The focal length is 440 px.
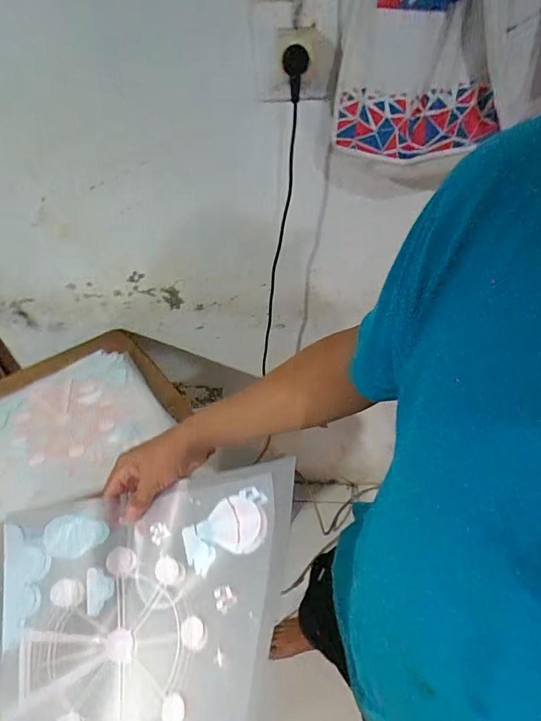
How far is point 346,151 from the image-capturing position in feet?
2.221

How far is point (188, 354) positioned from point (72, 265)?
348 millimetres

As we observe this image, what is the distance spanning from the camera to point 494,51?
1.712 feet

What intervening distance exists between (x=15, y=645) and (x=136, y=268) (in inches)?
29.02

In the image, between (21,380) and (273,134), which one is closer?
(273,134)

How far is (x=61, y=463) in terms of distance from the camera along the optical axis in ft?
2.664

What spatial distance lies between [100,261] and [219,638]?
0.803 m

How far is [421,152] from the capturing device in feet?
2.117

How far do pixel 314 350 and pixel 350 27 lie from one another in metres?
0.447

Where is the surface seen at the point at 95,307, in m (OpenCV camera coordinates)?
(-0.418, -0.127, 1.057)

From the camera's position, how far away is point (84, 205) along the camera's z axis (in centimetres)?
89.7

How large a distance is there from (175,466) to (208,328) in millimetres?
610

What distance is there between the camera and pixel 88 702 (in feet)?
1.574

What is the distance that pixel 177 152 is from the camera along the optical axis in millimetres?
816

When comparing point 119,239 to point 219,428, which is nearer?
point 219,428

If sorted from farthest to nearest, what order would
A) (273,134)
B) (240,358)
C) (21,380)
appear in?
(240,358), (21,380), (273,134)

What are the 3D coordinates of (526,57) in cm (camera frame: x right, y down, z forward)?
(29.7, -35.1, 51.3)

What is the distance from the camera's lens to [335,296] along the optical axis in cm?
100.7

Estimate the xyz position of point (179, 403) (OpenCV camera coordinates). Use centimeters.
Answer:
(-19.2, 9.1, 93.3)

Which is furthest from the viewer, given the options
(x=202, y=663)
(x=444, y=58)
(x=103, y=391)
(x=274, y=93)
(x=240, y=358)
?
(x=240, y=358)

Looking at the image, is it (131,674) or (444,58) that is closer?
(131,674)

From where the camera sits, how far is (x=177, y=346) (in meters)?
1.146

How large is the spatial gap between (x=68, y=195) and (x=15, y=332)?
0.467 meters
